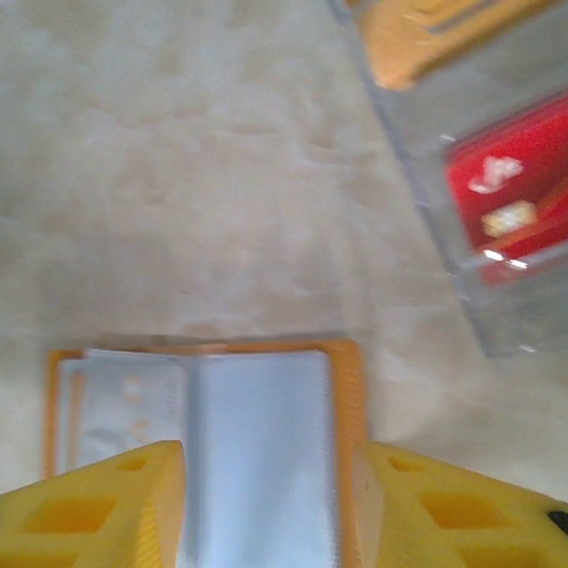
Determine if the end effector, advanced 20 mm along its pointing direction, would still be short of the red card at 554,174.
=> yes
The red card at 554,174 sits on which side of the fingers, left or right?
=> It's right for the red card at 554,174.
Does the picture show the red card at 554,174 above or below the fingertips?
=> The red card at 554,174 appears above the fingertips in the picture.
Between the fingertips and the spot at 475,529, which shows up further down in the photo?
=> In the photo, the spot at 475,529 appears further down.
